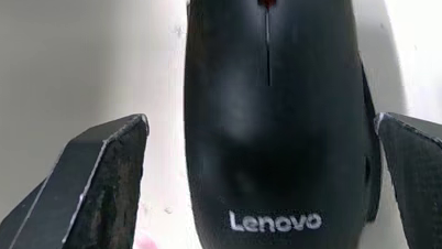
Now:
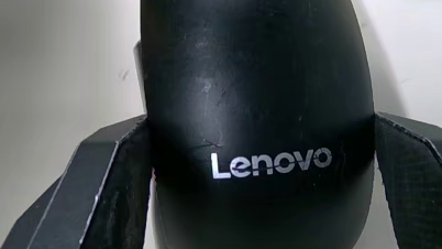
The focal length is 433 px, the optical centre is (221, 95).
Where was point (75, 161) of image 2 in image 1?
on the gripper
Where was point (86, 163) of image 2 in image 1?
on the gripper
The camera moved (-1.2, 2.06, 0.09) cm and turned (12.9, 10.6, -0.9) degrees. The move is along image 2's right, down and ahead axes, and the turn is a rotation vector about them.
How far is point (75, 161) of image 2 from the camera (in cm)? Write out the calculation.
Same point in image 1: it moves with the camera, so can't triangulate
Depth ≈ 6.8 cm
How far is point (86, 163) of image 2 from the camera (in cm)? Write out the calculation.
Same point in image 1: it moves with the camera, so can't triangulate
Depth ≈ 6.7 cm
